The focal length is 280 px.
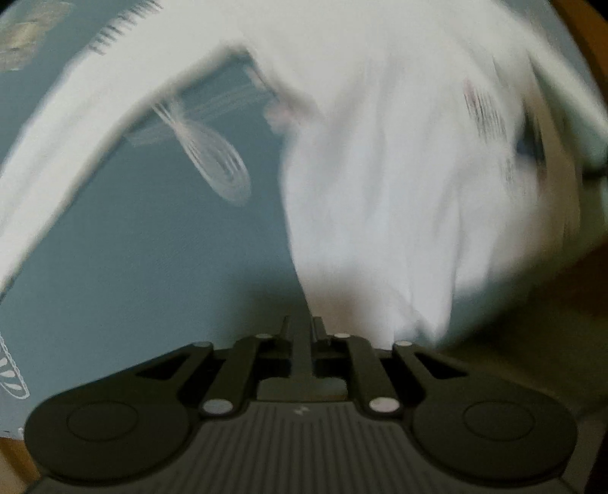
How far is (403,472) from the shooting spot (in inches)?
1.51

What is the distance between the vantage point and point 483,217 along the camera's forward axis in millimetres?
264

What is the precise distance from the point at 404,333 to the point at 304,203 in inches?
6.09

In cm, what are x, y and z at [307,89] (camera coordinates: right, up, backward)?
(0.6, 15.4, -22.7)

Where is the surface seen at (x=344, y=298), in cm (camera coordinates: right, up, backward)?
(3.7, -3.5, -24.2)

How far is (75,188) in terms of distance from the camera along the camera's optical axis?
0.638ft

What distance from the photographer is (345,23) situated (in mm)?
230

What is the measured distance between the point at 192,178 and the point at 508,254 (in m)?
0.349

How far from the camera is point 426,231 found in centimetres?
25.2

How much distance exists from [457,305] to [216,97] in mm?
312

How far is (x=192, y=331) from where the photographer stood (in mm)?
222

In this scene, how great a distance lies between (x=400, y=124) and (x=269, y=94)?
12.8 centimetres

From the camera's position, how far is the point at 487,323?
27.7cm

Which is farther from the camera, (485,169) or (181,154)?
(485,169)

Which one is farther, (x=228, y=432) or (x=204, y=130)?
(x=204, y=130)

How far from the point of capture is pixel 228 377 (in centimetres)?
7.4

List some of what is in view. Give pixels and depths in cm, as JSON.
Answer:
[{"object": "teal bedspread", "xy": [152, 266], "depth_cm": 21.4}, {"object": "white shirt", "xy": [399, 171], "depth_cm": 24.5}]

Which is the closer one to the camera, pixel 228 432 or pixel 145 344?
pixel 228 432
